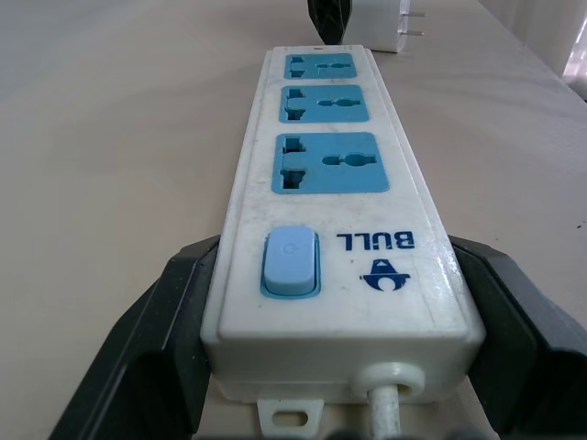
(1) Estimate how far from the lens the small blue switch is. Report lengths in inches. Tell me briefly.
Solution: Estimated at 3.0 in.
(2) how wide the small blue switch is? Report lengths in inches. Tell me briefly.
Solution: 0.5 in
